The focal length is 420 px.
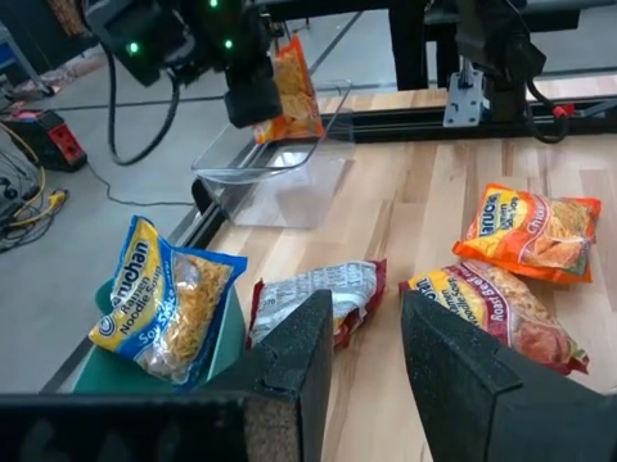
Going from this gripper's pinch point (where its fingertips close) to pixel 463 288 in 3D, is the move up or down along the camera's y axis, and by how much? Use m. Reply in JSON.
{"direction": "down", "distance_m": 0.029}

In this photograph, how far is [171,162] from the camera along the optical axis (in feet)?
9.264

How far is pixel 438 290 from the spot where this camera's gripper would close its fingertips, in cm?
26.9

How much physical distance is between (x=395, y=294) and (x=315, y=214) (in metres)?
0.152

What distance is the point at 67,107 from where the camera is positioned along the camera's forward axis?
430.1cm

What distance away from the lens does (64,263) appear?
2207 mm

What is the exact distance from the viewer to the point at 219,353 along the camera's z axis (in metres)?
0.328

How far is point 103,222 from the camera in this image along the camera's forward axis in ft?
7.992

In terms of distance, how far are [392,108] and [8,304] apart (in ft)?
7.035

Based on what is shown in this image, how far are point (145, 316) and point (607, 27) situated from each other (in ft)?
12.169

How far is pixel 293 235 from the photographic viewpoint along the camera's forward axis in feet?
1.736

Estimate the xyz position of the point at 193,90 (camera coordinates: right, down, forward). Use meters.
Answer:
(-1.033, -1.272, 3.820)

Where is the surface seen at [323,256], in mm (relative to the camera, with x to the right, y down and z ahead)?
(18, 29, 486)

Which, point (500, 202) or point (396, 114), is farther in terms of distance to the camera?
point (396, 114)

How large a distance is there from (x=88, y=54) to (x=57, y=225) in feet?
12.389

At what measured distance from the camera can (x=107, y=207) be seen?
8.392ft

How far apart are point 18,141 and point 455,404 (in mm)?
3703

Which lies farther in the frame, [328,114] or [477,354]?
[328,114]

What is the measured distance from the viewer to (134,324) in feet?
1.242

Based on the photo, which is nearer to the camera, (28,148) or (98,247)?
(98,247)

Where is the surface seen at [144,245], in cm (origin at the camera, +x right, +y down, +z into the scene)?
(-15.1, 1.4, 39.2)

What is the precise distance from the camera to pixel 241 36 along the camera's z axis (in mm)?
437

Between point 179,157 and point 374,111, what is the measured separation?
2.396m

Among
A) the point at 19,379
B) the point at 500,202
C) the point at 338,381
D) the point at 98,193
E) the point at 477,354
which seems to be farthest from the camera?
the point at 98,193

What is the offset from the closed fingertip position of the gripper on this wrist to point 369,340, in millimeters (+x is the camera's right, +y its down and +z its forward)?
(41, 82, 274)

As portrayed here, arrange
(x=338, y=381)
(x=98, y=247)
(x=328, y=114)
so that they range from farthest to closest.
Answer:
(x=98, y=247) > (x=328, y=114) > (x=338, y=381)

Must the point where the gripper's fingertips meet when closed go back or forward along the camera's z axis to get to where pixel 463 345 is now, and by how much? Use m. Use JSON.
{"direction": "back", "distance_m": 0.037}
